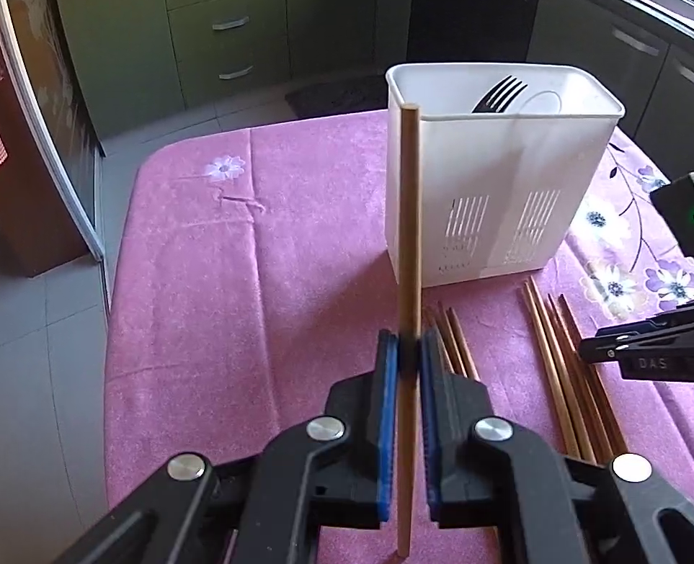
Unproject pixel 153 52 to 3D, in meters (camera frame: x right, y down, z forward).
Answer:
(-0.772, -0.841, 1.412)

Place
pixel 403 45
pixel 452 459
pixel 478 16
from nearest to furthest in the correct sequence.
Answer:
pixel 452 459 → pixel 478 16 → pixel 403 45

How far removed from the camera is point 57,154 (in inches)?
39.72

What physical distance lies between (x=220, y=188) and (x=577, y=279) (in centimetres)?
34.0

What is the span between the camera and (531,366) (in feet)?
0.962

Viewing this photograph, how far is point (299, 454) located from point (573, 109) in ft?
0.924

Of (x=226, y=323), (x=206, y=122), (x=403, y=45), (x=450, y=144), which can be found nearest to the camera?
(x=450, y=144)

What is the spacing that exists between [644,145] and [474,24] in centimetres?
68.2

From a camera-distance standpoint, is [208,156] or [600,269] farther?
[208,156]

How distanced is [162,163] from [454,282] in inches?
13.08

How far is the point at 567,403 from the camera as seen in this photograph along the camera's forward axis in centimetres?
27.3

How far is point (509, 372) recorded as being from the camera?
293 mm

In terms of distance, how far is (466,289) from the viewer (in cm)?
33.8

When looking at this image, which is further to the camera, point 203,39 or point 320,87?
point 320,87

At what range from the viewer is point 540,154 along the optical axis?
236 mm

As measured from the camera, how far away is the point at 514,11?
3.283 ft

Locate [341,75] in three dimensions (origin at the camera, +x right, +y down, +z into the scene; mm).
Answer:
(-42, -952, 1907)

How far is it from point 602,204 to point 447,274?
8.13 inches

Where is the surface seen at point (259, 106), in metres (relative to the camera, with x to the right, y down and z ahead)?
(-0.397, -0.754, 1.805)

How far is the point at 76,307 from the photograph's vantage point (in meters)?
1.198

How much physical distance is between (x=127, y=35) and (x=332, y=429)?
1.742 metres

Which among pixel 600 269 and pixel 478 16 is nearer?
pixel 600 269

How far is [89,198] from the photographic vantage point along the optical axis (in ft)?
4.439
